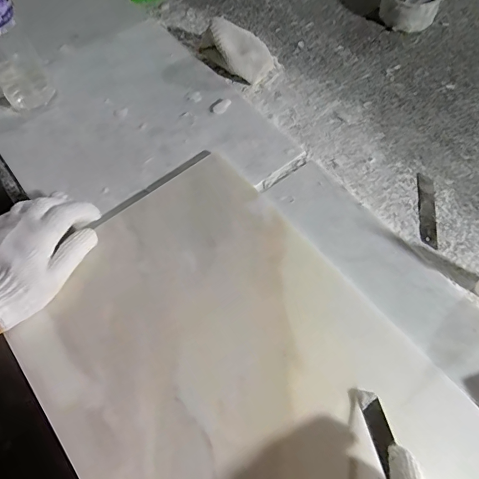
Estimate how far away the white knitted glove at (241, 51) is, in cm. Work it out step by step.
Opposite edges: (206, 28), (271, 70)
Actual span: about 10.8 cm
Span in pixels = sqrt((271 - 206)^2 + (70 - 28)^2) = 77 px
Focal length: about 410 px
Depth = focal length * actual span / span in pixels = 410 * 10.8 / 77 = 57.5 cm
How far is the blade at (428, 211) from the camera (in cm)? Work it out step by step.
Opposite edges: (424, 175), (429, 245)
Actual span: about 8.2 cm
Span in pixels = sqrt((429 - 424)^2 + (245 - 175)^2) = 70 px
Depth = focal length * actual span / span in pixels = 410 * 8.2 / 70 = 48.0 cm
